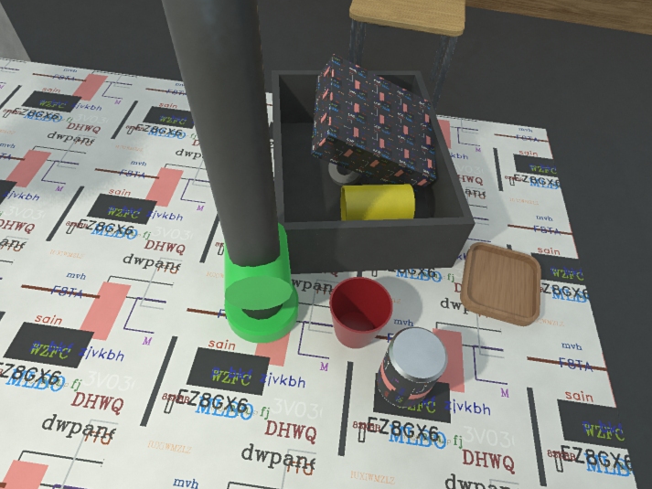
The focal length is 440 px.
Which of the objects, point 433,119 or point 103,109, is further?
point 103,109

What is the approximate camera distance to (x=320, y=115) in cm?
72.6

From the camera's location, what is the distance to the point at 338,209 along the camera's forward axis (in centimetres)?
82.0

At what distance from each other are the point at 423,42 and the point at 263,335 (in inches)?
90.47

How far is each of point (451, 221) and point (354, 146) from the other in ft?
0.62

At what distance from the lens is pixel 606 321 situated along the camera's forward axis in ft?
4.80

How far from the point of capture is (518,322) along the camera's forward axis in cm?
69.2

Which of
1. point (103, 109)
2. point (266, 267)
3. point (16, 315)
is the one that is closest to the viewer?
point (266, 267)

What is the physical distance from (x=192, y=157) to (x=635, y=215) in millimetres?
1747

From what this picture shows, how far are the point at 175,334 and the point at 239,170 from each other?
14.09 inches

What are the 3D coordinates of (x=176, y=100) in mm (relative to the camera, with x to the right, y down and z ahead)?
(-334, -320, 988)

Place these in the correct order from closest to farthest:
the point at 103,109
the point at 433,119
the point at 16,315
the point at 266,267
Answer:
1. the point at 266,267
2. the point at 16,315
3. the point at 433,119
4. the point at 103,109

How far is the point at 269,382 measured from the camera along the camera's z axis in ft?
2.05

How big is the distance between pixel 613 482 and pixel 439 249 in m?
0.39

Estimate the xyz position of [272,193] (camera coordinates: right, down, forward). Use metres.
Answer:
(-0.056, -0.053, 0.460)

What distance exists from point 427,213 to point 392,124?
180 mm

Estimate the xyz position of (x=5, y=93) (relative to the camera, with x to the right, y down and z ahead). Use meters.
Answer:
(-0.697, -0.329, 0.969)

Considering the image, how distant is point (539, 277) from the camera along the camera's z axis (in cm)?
73.7

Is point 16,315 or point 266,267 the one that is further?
point 16,315

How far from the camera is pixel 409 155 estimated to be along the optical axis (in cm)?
74.8

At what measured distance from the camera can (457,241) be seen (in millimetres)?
698

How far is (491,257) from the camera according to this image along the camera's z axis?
2.540 ft
